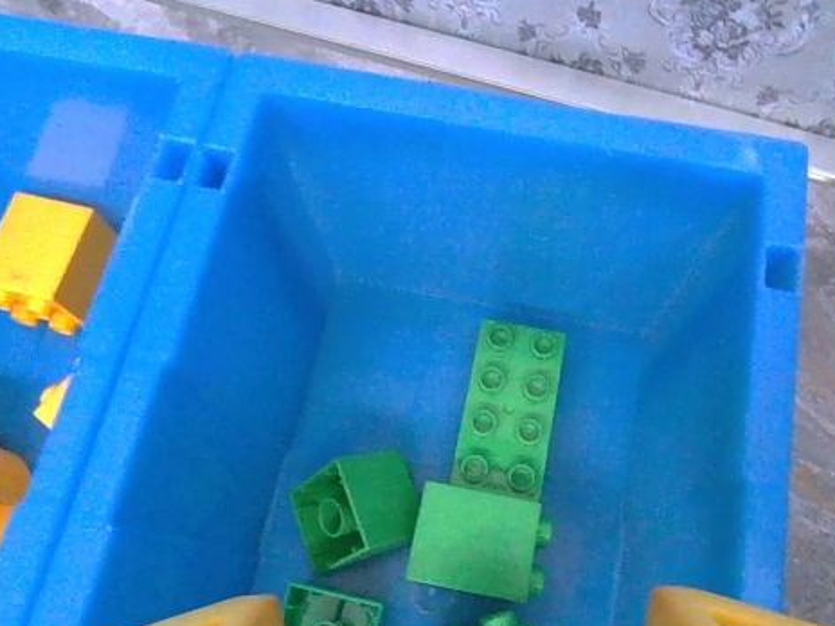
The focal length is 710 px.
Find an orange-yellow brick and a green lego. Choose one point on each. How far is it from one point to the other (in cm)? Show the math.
Orange-yellow brick: at (47, 252), depth ≈ 25.2 cm
Green lego: at (355, 508), depth ≈ 22.2 cm
Gap across the image ≈ 14.4 cm
Depth gap = 25.2 - 22.2 = 3.0 cm
Total distance = √(gap across the image² + depth gap²) = √(14.4² + 3.0²) = 14.7 cm
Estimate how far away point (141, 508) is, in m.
0.16
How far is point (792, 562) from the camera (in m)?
0.25
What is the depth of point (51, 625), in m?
0.14
